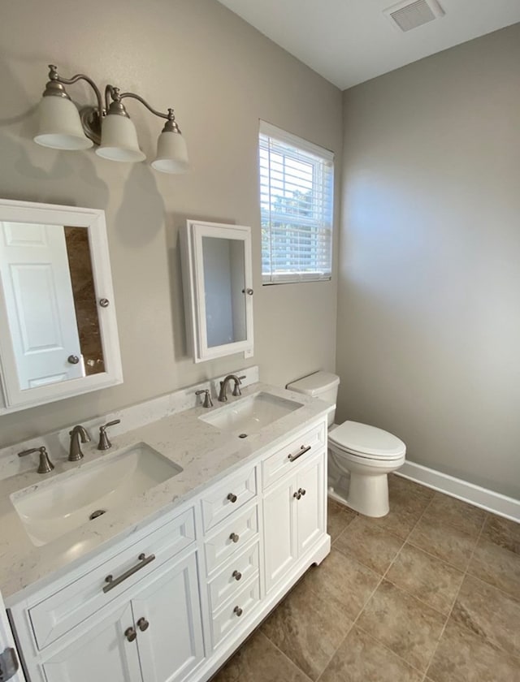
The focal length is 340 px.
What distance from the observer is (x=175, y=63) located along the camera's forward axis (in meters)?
1.42

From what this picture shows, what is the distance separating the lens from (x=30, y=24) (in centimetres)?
105

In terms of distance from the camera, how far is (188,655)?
3.77ft

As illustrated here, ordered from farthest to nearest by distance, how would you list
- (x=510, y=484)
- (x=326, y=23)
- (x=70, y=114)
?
1. (x=510, y=484)
2. (x=326, y=23)
3. (x=70, y=114)

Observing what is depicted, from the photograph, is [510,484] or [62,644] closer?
[62,644]

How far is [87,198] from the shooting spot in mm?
1230

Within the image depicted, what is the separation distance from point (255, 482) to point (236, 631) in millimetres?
593

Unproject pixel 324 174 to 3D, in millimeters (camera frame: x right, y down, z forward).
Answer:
(441, -1141, 2305)

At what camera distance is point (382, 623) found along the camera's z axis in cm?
146

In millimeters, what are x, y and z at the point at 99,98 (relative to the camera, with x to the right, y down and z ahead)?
(-554, -837, 1164)

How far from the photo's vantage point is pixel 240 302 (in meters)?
1.75

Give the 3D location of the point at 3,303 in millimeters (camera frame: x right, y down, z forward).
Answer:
(-779, -115, 1024)

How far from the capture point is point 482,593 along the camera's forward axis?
1586 mm

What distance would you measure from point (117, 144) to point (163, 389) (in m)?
0.97

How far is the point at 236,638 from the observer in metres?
1.31

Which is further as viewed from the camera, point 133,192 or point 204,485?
point 133,192

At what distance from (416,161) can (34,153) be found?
2008 mm

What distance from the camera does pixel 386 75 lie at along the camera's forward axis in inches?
82.4

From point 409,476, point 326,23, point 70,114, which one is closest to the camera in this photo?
point 70,114

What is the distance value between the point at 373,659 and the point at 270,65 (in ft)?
9.14

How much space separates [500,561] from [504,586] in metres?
0.16

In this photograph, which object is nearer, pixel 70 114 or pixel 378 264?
pixel 70 114

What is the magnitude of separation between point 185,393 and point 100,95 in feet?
3.94
